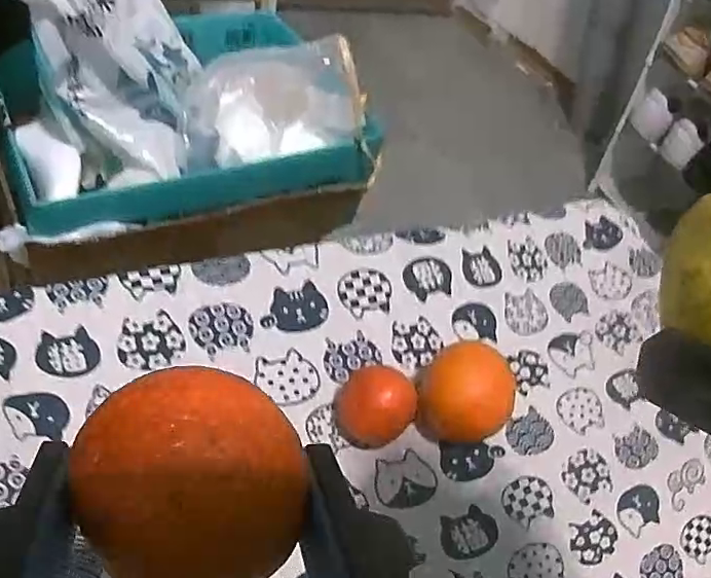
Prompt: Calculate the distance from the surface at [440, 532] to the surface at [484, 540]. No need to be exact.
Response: 29 millimeters

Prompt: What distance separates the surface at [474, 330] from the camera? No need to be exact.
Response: 458 millimeters

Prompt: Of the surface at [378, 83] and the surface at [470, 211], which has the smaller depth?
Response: the surface at [470, 211]

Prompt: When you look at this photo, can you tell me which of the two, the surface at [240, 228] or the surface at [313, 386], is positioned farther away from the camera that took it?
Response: the surface at [240, 228]

